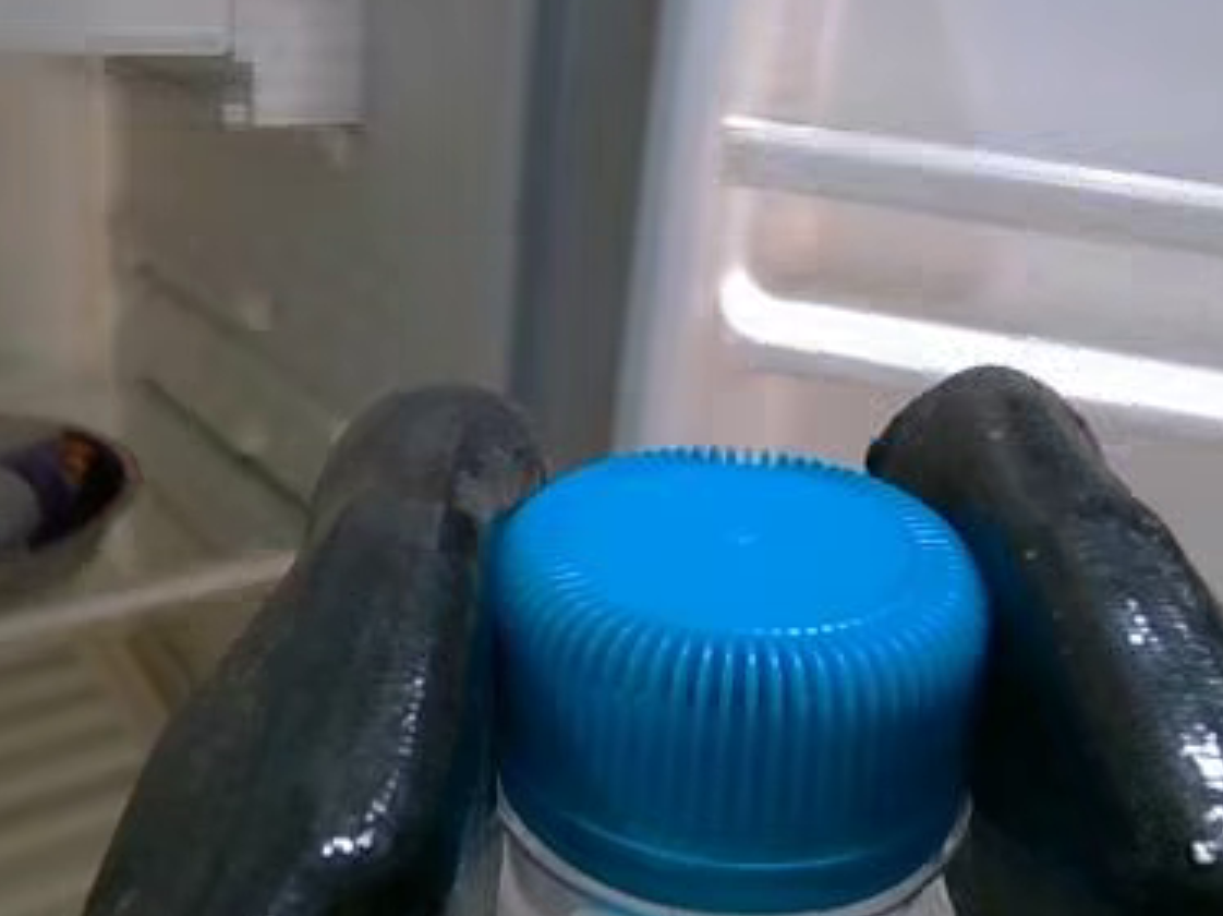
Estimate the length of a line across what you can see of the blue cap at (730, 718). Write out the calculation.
Actual size ≈ 2.8 cm
Edge pixels: (718, 910), (747, 457)
Size in the image = √((747 − 718)² + (910 − 457)²) = 454 px
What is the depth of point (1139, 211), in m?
0.297
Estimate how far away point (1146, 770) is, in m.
0.061
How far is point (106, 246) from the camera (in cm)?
69.4
